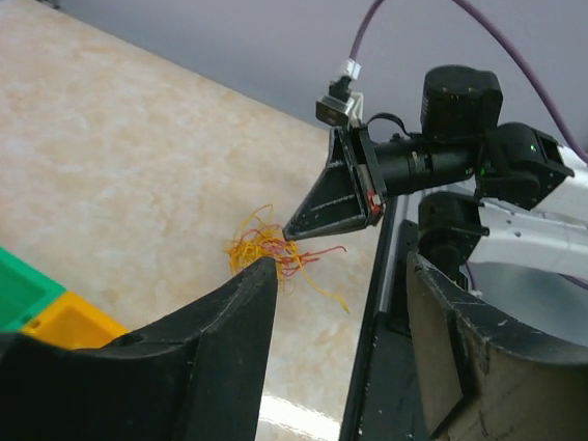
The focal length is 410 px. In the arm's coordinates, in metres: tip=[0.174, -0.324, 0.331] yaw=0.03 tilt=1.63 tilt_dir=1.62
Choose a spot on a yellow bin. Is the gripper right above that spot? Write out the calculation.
Yellow bin: at (70, 324)
Where the gripper would land: below the picture
Gap right in the picture: about -0.156 m
Gap up in the picture: about 0.076 m
Picture right, in the arm's axes = (cos(yaw), sin(yaw)) = (cos(0.03), sin(0.03)) = (1.000, 0.030)
Picture up, in the arm's axes = (-sin(yaw), cos(yaw)) = (-0.030, 1.000)
Move = gap right * picture right + gap up * picture up = -0.156 * (1.000, 0.030) + 0.076 * (-0.030, 1.000) = (-0.158, 0.071) m
Target = tip + move = (0.174, -0.324) + (-0.158, 0.071) = (0.016, -0.253) m
Length of the move = sqrt((-0.158)^2 + 0.071^2) = 0.173 m
Lined up (within 0.02 m)? 0.173 >= 0.02, so no
